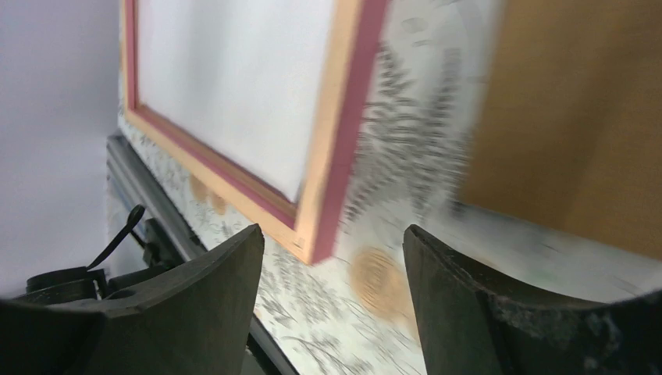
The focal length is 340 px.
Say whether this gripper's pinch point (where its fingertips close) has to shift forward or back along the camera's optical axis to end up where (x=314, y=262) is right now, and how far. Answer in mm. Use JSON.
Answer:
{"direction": "forward", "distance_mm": 44}

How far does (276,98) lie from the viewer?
0.222 m

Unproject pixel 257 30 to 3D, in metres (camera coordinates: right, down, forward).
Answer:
(-0.052, -0.109, 0.228)

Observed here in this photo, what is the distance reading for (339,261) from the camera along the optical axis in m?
0.201

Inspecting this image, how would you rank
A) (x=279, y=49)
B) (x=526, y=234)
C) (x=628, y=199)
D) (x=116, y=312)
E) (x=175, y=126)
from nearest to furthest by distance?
(x=116, y=312), (x=628, y=199), (x=526, y=234), (x=279, y=49), (x=175, y=126)

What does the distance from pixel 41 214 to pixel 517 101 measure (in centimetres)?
67.3

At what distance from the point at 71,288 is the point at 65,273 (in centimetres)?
2.0

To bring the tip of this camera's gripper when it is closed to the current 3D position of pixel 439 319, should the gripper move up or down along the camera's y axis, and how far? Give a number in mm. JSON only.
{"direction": "down", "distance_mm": 19}

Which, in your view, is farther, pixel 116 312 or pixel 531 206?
pixel 531 206

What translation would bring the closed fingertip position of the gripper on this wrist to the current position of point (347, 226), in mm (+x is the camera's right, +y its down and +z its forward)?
(8, 2, 44)

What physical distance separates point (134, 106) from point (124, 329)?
1.394ft

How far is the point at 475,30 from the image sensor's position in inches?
5.16

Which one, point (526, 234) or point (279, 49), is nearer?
point (526, 234)

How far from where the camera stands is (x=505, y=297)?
6.9cm

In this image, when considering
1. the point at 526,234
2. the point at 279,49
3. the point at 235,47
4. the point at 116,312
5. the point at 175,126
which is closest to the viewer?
the point at 116,312

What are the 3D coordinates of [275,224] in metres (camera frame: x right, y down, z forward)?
(-0.036, 0.020, 0.206)

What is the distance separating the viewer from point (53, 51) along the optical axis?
1.433 ft

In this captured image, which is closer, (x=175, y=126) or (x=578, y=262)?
(x=578, y=262)

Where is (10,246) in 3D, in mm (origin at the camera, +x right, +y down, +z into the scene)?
(-506, 86, 523)

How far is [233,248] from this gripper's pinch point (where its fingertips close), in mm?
51

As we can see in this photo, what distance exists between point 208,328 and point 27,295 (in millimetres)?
288

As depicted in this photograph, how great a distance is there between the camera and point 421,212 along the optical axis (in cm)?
15.8

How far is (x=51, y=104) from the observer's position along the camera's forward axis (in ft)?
1.524

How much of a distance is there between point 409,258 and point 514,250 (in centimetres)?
4.1

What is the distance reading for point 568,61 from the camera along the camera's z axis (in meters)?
0.111

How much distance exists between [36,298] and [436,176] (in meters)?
0.323

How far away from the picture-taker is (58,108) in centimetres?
47.3
